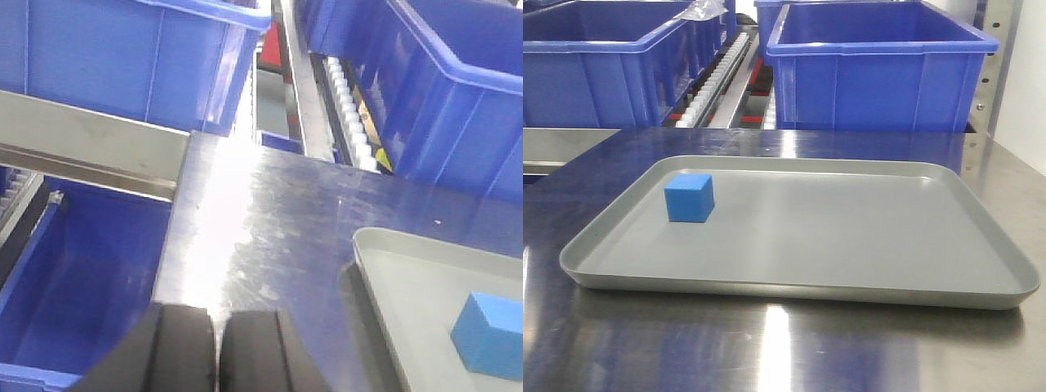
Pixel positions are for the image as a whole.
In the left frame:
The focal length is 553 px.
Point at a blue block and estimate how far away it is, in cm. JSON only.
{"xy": [500, 333], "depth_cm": 31.0}
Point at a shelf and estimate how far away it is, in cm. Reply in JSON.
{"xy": [22, 132], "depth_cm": 61.2}
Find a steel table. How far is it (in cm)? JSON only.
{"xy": [257, 217], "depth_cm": 44.7}
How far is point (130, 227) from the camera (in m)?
1.12
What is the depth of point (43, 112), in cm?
59.5
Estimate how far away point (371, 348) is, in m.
0.34
